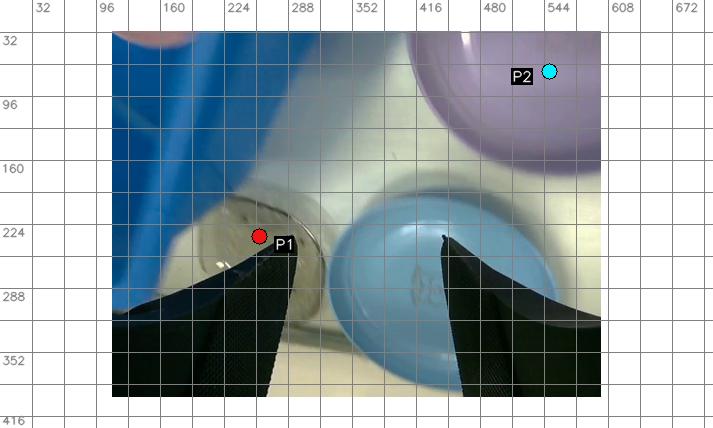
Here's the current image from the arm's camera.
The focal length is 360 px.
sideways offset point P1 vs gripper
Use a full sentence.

Seen from the wrist camera, point P1 is offset from the fingertips by 12.2 centimeters left.

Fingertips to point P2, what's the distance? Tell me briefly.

Distance from the fingertips to point P2: 17.6 centimeters.

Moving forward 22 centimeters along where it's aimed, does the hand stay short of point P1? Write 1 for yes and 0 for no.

0

